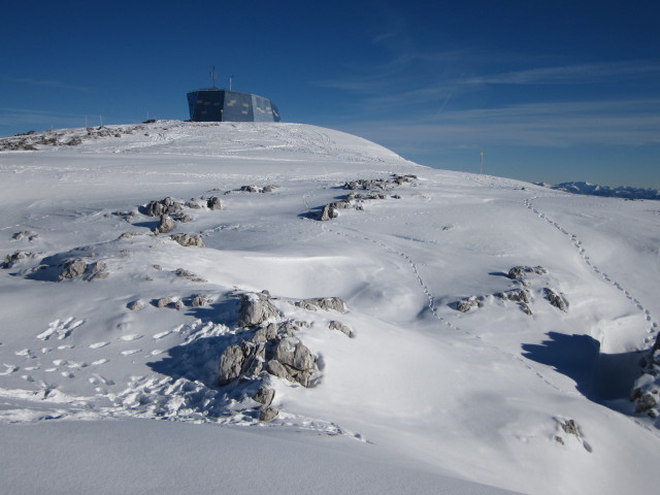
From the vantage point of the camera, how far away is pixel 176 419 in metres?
6.15

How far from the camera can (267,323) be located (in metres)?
8.13

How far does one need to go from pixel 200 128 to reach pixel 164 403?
39.1 m

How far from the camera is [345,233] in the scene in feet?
53.7

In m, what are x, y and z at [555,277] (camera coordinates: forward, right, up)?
(13.49, 7.02, -0.95)

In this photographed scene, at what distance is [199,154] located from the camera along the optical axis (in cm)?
3062

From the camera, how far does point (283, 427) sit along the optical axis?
237 inches

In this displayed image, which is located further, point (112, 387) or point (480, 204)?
point (480, 204)

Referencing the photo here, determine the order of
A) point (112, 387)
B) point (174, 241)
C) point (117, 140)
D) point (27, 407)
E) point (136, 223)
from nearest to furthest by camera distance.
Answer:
point (27, 407), point (112, 387), point (174, 241), point (136, 223), point (117, 140)

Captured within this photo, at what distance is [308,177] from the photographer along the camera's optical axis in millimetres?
25188

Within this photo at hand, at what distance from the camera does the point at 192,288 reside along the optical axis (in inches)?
390

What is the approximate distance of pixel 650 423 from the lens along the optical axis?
839 centimetres

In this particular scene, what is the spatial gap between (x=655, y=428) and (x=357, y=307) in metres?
6.84

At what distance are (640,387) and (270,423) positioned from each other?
789 centimetres

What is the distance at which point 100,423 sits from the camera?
16.4 ft

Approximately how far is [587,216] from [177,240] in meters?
16.6

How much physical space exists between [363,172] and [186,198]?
1135 cm

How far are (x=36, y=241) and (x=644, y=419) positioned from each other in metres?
17.8

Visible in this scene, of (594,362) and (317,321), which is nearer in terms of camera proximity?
(317,321)

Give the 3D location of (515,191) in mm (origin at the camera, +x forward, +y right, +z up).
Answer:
(23406, 10000, 3036)

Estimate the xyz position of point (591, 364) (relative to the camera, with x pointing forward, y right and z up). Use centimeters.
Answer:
(1073, 648, -290)

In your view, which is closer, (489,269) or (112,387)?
(112,387)

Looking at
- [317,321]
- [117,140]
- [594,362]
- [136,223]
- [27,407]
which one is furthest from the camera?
[117,140]
